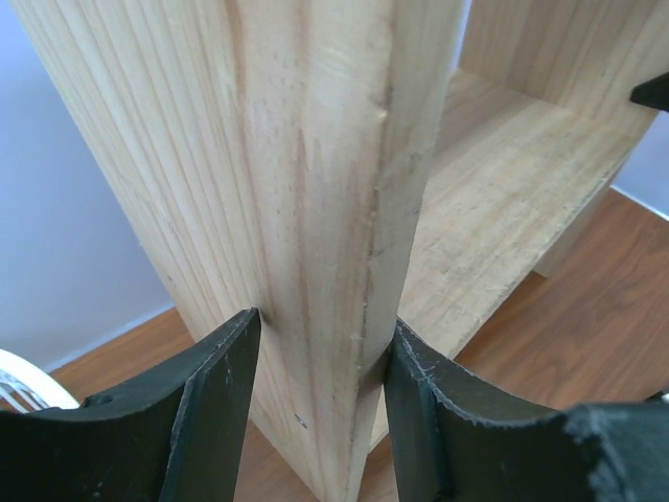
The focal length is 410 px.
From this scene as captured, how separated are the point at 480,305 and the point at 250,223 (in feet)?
0.587

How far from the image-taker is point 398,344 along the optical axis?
11.1cm

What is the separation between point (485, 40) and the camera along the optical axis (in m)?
0.413

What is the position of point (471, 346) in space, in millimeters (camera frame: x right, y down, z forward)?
(150, 106, 468)

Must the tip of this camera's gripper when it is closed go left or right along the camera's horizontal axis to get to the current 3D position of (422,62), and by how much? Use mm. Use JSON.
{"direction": "right", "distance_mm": 20}

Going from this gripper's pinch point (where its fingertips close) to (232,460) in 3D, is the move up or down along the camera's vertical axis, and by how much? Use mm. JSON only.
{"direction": "down", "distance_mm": 32}

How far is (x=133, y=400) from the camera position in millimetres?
72

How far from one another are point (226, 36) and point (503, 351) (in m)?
0.467

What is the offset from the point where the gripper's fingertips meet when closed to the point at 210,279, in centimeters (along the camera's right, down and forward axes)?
(-4.8, -1.4, 2.6)

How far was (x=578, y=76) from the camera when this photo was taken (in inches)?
14.84

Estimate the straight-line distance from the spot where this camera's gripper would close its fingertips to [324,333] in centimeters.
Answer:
3.7

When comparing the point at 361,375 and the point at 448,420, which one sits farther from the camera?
the point at 361,375

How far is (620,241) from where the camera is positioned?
1.895 ft

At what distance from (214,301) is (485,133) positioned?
0.292 meters

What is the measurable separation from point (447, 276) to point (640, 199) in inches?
24.15

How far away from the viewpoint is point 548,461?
0.039 metres

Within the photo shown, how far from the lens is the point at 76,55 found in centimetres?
14.2

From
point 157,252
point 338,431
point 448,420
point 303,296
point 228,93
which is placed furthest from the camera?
point 157,252

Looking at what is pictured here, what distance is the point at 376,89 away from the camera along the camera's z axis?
0.055 metres

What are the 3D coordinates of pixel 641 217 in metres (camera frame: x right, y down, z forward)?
(0.455, -0.057, 0.611)

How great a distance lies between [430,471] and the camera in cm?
7.2

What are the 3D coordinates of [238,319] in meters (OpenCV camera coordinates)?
(-0.033, 0.021, 0.132)

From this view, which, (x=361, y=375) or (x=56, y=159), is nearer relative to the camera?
(x=361, y=375)

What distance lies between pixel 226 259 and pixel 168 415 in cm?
8.0

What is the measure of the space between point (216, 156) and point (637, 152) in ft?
2.507

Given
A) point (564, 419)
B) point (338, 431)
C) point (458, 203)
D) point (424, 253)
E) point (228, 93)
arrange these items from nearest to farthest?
point (564, 419) → point (228, 93) → point (338, 431) → point (424, 253) → point (458, 203)

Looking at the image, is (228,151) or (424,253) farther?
(424,253)
